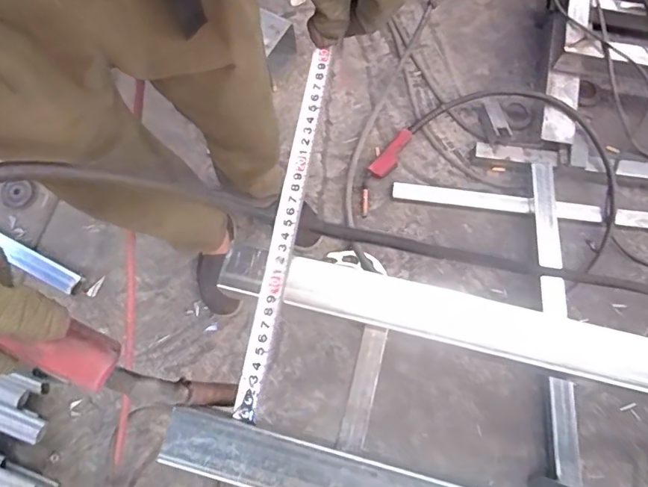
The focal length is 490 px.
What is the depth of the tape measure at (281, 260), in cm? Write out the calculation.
Edge pixels: (324, 50), (244, 420)
Real span ≈ 29.8 cm
Span in the image = √((324 - 244)² + (420 - 50)²) = 379 px
Depth = focal length × real span / span in the image = 490 × 29.8 / 379 = 38.5 cm
